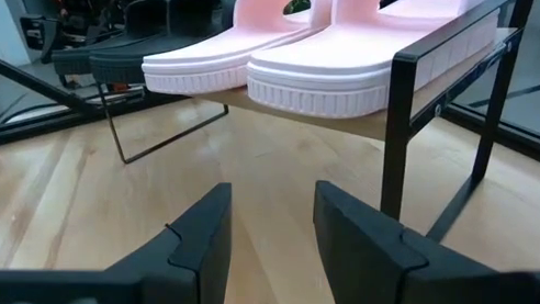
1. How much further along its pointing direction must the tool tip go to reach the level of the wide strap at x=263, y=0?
0.241m
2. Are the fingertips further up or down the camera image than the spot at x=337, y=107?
Down
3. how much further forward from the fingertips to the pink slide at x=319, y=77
0.068m
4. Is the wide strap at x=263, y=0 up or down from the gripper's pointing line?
Up
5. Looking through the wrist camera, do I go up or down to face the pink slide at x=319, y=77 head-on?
Up
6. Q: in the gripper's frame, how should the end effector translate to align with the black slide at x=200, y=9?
Left: 0.050m, then up: 0.049m
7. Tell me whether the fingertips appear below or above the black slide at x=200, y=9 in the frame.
Below
